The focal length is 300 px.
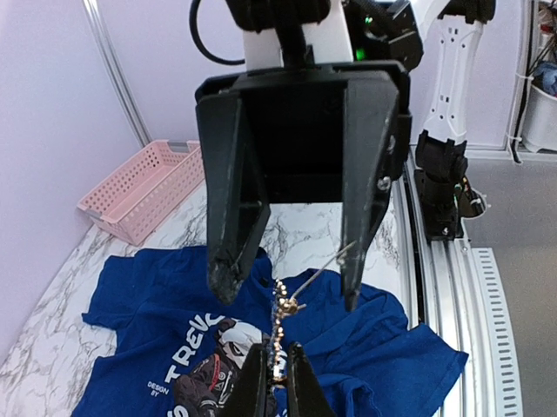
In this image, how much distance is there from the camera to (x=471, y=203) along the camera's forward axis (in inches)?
19.22

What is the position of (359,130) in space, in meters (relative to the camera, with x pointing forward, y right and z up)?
(0.095, 0.028, 0.025)

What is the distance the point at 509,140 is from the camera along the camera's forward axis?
1.854ft

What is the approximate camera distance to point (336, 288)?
39.1 centimetres

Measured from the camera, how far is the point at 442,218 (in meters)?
0.465

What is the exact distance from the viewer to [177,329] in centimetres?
39.3

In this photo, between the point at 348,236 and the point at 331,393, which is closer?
the point at 348,236

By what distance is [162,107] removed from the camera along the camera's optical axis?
773mm

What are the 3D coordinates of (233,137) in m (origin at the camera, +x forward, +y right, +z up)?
(0.105, -0.015, 0.024)

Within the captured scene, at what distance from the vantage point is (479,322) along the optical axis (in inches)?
12.62

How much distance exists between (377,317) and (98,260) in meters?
0.555

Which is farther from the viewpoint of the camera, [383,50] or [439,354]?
[439,354]

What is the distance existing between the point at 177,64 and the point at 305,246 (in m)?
0.557

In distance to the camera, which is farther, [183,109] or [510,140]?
[183,109]

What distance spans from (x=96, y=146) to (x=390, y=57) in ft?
2.448

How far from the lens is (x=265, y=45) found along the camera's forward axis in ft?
0.399

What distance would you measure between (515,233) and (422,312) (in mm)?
248

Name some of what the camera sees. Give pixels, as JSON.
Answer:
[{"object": "brooch", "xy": [277, 322]}, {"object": "thin pin wire", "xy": [309, 281]}]
